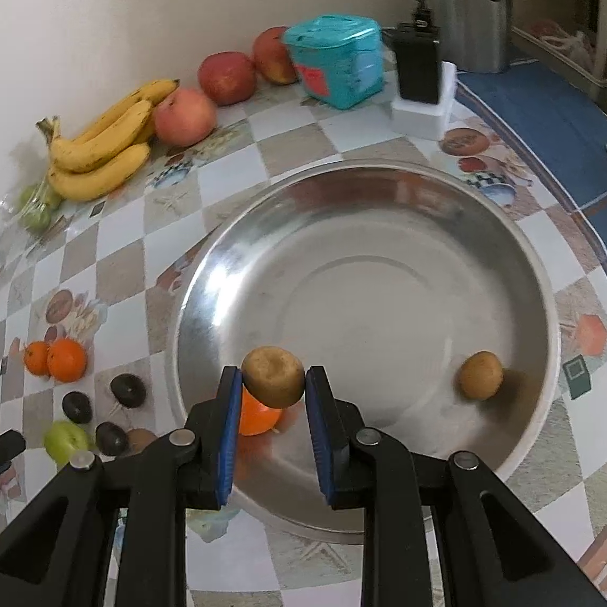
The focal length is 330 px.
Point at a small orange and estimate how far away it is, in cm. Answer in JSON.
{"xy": [65, 357], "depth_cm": 24.2}
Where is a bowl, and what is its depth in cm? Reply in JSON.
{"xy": [384, 273], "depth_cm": 21.0}
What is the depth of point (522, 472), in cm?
12.5
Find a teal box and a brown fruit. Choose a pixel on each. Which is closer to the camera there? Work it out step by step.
Teal box: pixel (334, 52), depth ≈ 23.5 cm
Brown fruit: pixel (272, 372), depth ≈ 12.0 cm
Compare the depths: 12.0 < 23.5
Closer: brown fruit
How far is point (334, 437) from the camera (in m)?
0.077
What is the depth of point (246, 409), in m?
0.172
